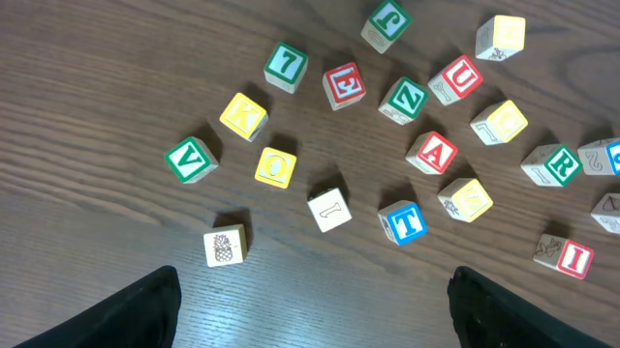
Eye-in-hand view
Taking error as where the robot ended minus where it should be, in image x increasing rightward: if it should be at the yellow-faced cube at pixel (276, 164) but ended at the yellow block at pixel (472, 201), is the error negative or positive? positive
If the photo were a map with north at the top, would the red-faced cube at pixel (343, 83) be south of the yellow-faced cube at pixel (276, 164)? no
If I put my fingers on the right side of the yellow block at pixel (472, 201), from the camera's view, are they between the yellow block at pixel (472, 201) and the yellow-faced cube at pixel (276, 164)? no
With y measured upward from the image's bottom edge, is the y of the red-faced cube at pixel (343, 83) greater than the y of the yellow-faced cube at pixel (276, 164)? yes
